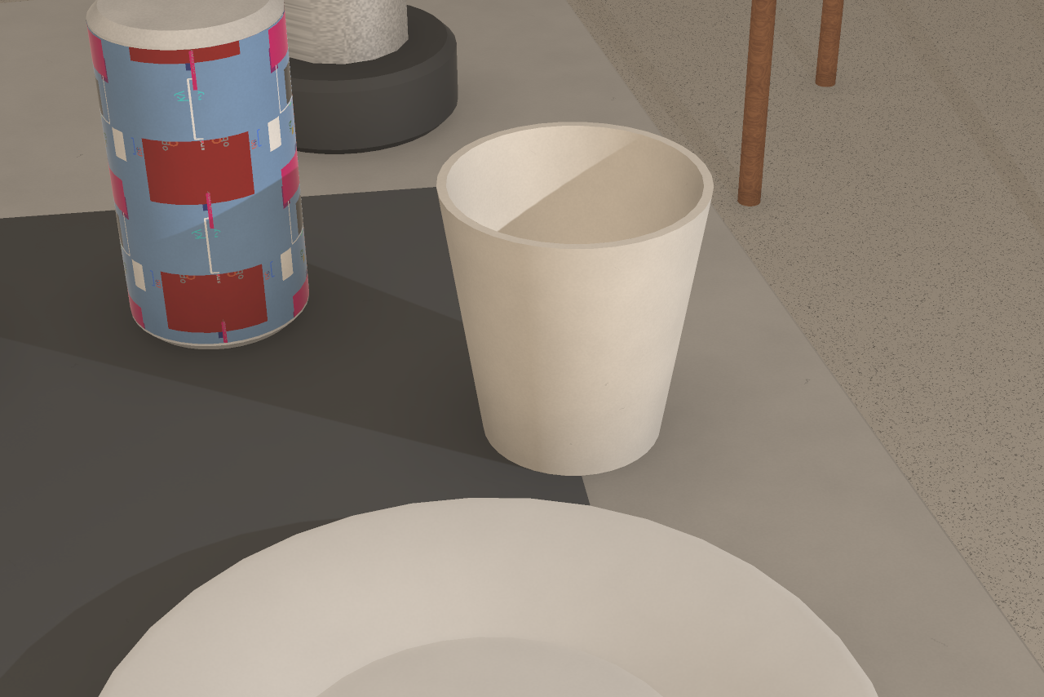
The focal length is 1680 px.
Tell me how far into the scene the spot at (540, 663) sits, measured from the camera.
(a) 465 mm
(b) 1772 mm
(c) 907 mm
a

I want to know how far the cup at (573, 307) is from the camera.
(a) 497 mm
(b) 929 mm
a

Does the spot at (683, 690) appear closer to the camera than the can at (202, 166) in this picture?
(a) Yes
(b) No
a

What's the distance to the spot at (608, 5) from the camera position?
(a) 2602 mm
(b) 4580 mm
a

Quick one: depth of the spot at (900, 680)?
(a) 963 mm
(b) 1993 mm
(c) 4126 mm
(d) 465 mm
d

